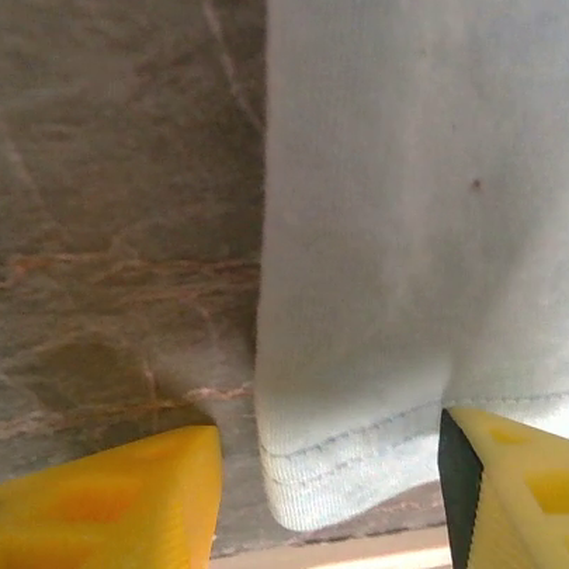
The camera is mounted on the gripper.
viewer distance to the cloth near (x=523, y=132) - 0.066m
the cloth near (x=523, y=132) lateral displacement - Right by 0.023m
